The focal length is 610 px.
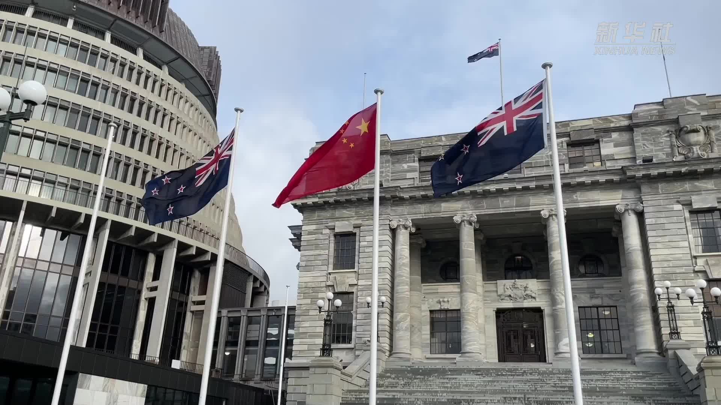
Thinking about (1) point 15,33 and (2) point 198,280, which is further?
(2) point 198,280

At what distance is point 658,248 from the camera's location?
34375mm

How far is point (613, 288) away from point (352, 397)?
1869cm

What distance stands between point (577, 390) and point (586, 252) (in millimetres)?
27563

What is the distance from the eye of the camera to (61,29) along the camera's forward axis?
51.1 meters

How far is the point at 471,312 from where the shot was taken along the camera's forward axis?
3638 centimetres

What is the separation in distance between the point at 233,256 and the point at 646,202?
4019cm

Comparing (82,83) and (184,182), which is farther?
(82,83)

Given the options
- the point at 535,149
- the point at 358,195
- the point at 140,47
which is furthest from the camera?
the point at 140,47

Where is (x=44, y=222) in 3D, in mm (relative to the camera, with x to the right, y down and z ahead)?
(-24247, 1513, 47156)

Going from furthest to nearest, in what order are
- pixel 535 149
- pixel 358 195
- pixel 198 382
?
pixel 358 195 > pixel 198 382 > pixel 535 149

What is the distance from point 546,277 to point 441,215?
8366mm

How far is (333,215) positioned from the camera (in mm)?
41031

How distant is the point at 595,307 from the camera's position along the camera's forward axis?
3803cm

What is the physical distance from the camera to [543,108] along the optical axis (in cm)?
1733

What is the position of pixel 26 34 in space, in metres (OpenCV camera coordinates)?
(-27.15, -13.70, 50.00)

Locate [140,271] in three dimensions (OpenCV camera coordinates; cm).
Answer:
(-1897, 595, 5303)

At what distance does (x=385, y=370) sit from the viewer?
34.5 meters

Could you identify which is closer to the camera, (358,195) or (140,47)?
(358,195)

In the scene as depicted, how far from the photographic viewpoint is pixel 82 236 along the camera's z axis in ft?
162

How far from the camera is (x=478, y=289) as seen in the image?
130ft

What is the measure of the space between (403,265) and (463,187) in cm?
2101

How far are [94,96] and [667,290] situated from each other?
4531cm
